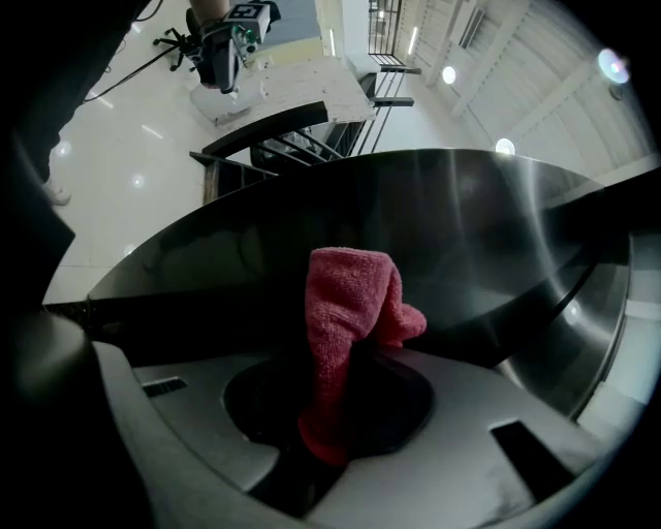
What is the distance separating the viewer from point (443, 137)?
279.6cm

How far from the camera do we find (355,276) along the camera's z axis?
0.291ft

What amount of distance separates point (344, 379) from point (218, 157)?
191.5 centimetres

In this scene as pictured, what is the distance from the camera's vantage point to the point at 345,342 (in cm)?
8.4

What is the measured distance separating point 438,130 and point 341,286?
4.999 meters

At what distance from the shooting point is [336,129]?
7.630 ft

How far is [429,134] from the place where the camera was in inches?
110.99

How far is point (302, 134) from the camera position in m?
1.299

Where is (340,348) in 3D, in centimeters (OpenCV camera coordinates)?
(0.6, 5.2, 8.2)

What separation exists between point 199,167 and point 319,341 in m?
1.888

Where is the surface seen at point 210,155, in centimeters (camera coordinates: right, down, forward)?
(-117.6, -99.8, 112.8)

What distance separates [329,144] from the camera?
234.8 cm

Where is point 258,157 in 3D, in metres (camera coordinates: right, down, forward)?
(-1.185, -1.650, 2.173)

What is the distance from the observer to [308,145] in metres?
2.227

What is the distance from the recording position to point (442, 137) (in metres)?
2.799

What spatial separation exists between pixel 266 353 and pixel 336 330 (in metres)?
0.039
